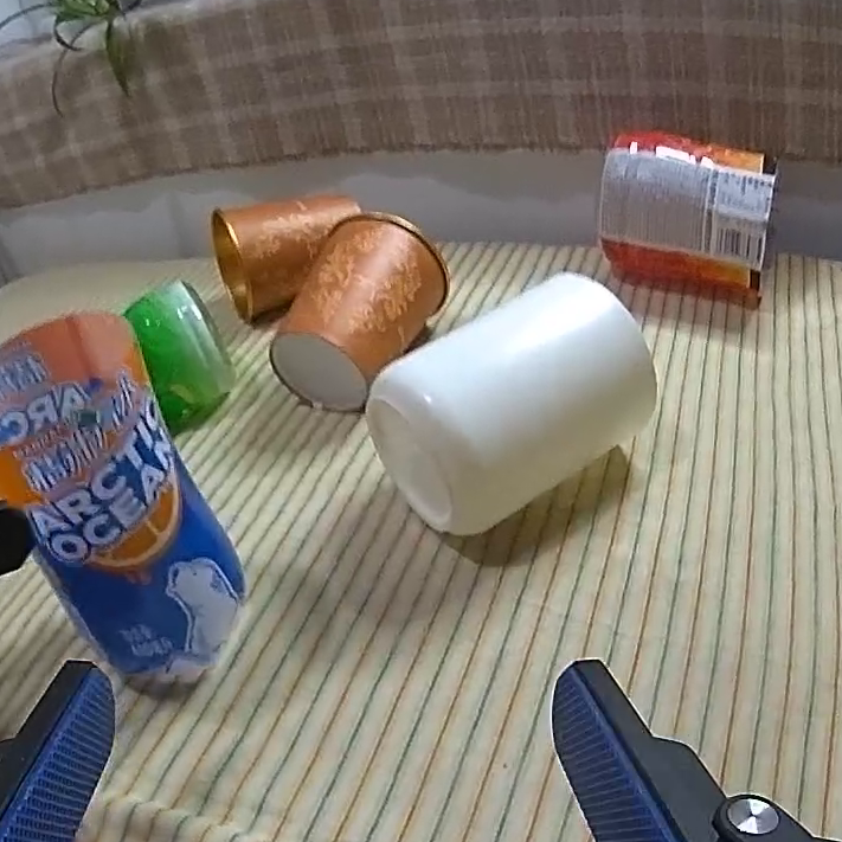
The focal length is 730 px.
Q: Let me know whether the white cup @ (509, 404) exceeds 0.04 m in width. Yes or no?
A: Yes
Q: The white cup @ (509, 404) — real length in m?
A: 0.110 m
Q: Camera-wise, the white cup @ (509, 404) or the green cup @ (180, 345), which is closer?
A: The white cup
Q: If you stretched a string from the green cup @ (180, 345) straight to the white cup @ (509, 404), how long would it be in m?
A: 0.173 m
